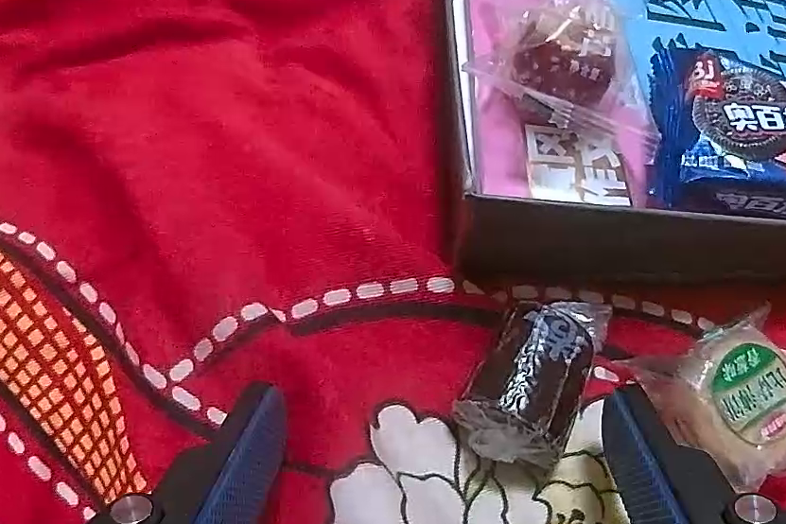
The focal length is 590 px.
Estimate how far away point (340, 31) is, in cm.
19.2
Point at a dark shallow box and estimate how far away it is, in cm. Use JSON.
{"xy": [652, 246], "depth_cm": 13.8}
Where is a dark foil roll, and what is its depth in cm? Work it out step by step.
Position in the image: (533, 383)
Edges: (495, 466), (553, 301)
Size in pixels = √((553 - 495)² + (466 - 301)²) = 175 px
Real size ≈ 3.8 cm
Depth = focal length × real size / size in pixels = 590 × 3.8 / 175 = 12.8 cm
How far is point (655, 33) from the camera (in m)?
0.210
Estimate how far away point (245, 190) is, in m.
0.146
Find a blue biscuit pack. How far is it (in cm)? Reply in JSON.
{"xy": [742, 151], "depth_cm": 15.0}
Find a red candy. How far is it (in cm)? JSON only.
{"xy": [562, 61], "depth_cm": 15.8}
